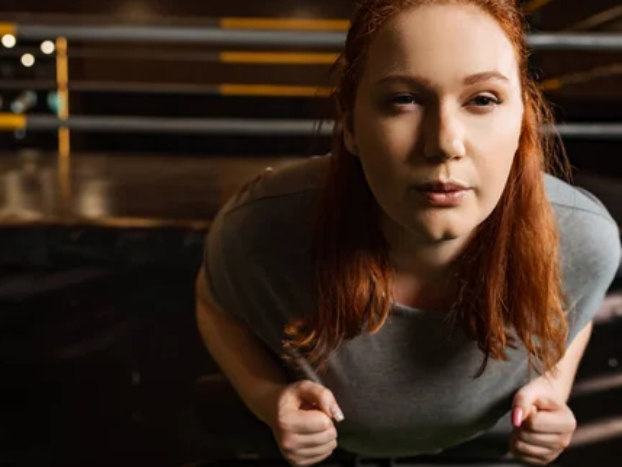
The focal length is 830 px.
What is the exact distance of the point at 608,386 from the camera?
3.92 feet

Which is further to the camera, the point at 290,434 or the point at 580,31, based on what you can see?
the point at 580,31

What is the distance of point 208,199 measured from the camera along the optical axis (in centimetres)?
162

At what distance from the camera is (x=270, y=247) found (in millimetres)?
719

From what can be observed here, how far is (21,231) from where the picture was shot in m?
1.17

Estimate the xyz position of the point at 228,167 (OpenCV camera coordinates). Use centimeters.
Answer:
(-28, -22, 279)

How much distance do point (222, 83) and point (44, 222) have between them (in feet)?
13.8

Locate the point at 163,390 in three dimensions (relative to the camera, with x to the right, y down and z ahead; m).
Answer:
(-0.22, 0.23, 1.23)

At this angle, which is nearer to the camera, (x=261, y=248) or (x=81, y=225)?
(x=261, y=248)

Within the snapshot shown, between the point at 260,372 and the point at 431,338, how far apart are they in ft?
0.54

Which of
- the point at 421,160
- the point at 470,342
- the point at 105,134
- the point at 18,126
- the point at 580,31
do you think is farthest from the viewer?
the point at 105,134

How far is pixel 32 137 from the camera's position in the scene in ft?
16.1

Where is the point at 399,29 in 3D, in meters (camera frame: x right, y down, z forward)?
(0.06, -0.14, 0.57)

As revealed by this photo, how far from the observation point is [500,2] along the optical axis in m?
0.59

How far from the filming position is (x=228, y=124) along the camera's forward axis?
1.76 metres

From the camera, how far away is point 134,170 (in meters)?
2.59

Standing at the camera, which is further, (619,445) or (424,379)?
(619,445)

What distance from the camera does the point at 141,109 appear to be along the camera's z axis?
549cm

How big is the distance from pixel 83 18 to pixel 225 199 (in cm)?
364

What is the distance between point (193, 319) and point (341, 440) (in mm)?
475

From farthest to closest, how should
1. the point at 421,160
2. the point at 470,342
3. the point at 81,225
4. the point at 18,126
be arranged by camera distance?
the point at 18,126 → the point at 81,225 → the point at 470,342 → the point at 421,160

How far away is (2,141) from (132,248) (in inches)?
146

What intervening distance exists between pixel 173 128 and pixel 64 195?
1.00ft
